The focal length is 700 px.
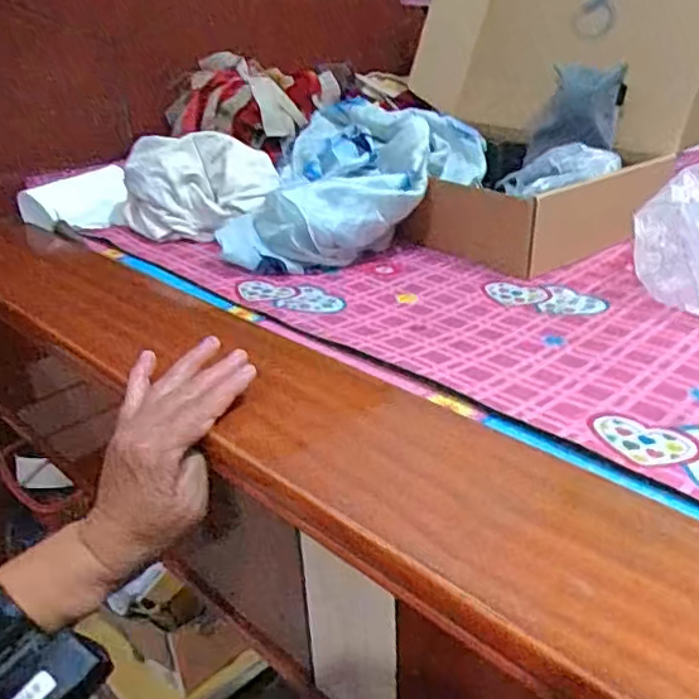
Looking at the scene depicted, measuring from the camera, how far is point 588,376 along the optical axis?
0.517 meters

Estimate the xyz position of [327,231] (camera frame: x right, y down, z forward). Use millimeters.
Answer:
(-22, -117, 696)

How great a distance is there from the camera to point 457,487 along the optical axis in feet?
1.253

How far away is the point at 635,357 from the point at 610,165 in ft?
0.949

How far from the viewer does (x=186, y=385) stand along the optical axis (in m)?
0.454

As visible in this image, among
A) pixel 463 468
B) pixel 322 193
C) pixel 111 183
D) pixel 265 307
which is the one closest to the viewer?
pixel 463 468

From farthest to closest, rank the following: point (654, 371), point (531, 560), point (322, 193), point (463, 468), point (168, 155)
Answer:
1. point (168, 155)
2. point (322, 193)
3. point (654, 371)
4. point (463, 468)
5. point (531, 560)

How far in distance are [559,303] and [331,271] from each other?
22.7 centimetres

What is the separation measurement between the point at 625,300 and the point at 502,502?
1.129 feet

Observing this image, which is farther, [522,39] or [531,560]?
[522,39]

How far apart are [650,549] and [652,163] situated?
1.696 feet

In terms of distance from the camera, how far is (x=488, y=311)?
24.85 inches

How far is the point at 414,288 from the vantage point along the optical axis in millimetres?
670

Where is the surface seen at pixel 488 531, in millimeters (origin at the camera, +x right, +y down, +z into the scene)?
(70, 92, 353)

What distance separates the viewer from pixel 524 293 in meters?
0.664

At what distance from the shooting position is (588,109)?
2.689 ft

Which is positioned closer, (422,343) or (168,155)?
(422,343)

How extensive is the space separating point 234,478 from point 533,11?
0.903 meters

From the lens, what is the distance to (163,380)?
18.33 inches

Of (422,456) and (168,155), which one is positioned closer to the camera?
(422,456)

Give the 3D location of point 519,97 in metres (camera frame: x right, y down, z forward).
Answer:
(0.305, -0.453, 1.262)

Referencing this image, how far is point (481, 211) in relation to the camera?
2.395 feet

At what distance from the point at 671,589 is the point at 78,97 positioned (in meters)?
0.933
